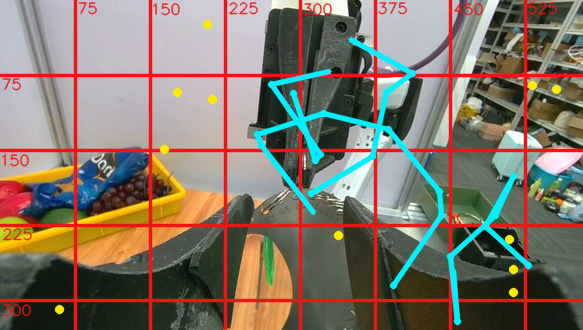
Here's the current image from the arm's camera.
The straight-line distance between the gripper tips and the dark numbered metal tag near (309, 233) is 0.7 inches.
